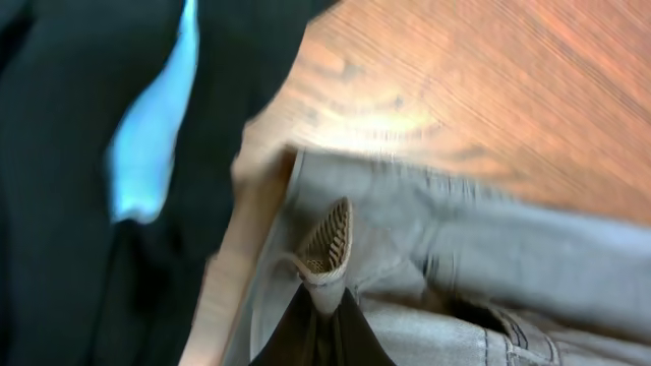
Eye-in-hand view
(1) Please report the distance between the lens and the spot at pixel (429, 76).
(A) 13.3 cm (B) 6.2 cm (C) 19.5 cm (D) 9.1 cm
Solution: C
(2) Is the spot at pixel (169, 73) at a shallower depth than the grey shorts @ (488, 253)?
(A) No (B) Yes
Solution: B
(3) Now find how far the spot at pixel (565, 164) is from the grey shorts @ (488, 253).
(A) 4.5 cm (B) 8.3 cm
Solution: B
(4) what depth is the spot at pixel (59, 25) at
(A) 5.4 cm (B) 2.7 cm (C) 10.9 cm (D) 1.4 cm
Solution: C
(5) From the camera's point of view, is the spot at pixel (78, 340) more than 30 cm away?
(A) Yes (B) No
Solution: B
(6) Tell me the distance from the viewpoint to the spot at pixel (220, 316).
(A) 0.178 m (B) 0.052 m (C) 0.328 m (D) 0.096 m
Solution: A
